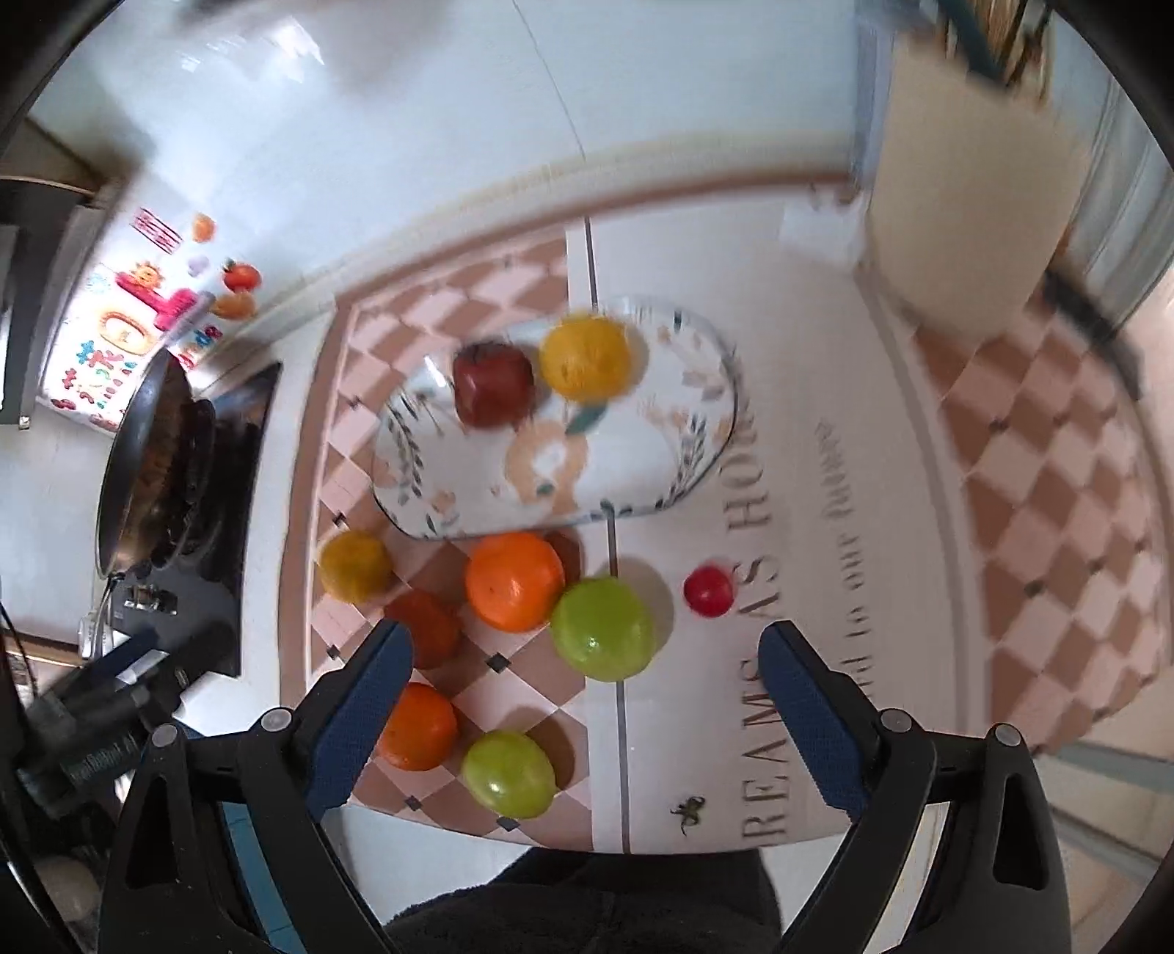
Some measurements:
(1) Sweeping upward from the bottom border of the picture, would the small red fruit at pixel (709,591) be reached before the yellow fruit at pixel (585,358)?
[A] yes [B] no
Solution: A
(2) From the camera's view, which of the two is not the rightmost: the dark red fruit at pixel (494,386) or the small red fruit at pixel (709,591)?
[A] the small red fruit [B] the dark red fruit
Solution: B
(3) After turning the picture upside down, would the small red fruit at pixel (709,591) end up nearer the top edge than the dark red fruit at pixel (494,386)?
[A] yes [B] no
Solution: A
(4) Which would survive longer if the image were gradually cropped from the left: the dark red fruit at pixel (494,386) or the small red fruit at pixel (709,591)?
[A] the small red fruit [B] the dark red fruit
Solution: A
